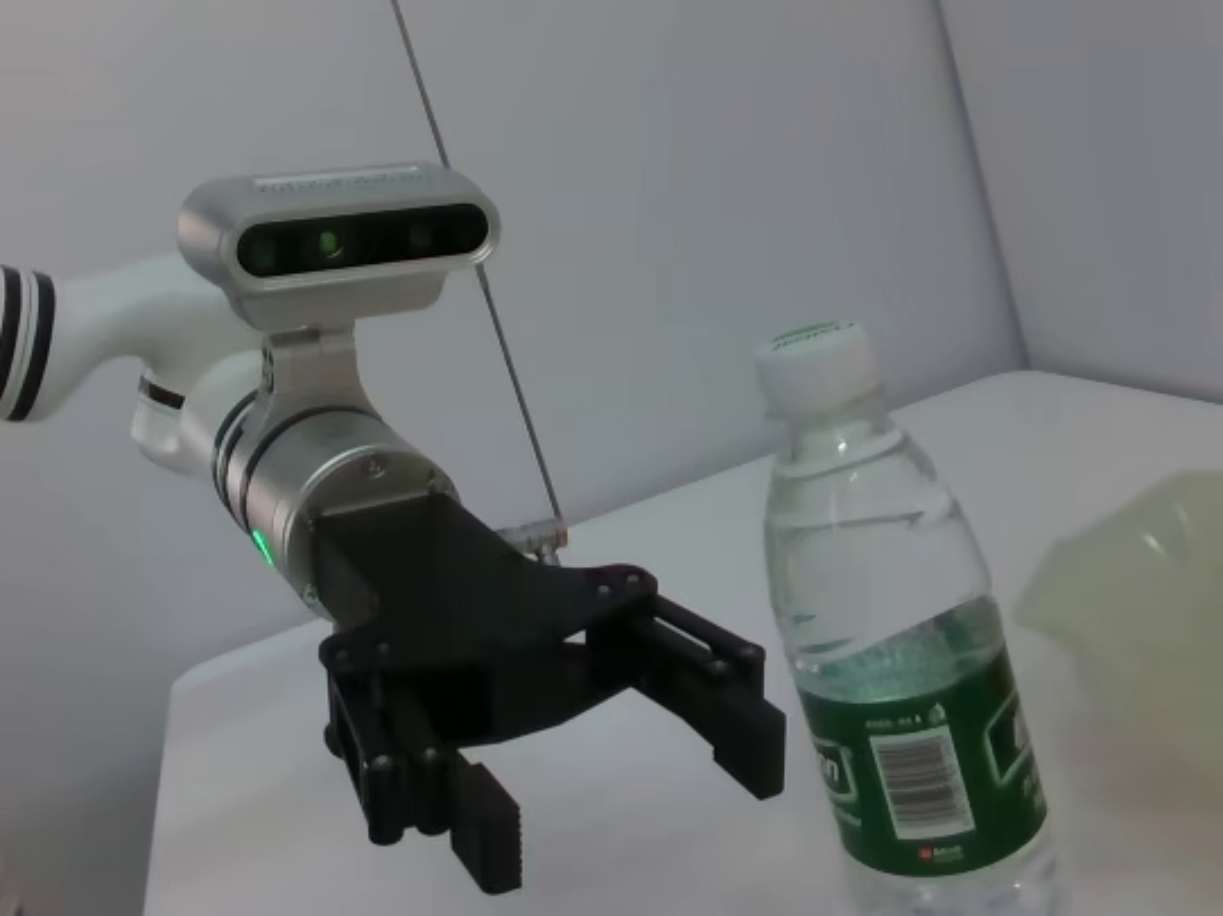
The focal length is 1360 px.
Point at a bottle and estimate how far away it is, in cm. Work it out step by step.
Pixel: (885, 670)
Edges: (787, 658), (995, 603)
Size in the image = sqrt((995 - 787)^2 + (658 - 603)^2) = 215 px
Real size ≈ 5.8 cm
Depth = focal length * real size / size in the image = 1360 * 5.8 / 215 = 36.7 cm
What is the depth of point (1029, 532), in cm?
66.1
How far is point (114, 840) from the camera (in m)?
0.848
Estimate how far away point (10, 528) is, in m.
0.811
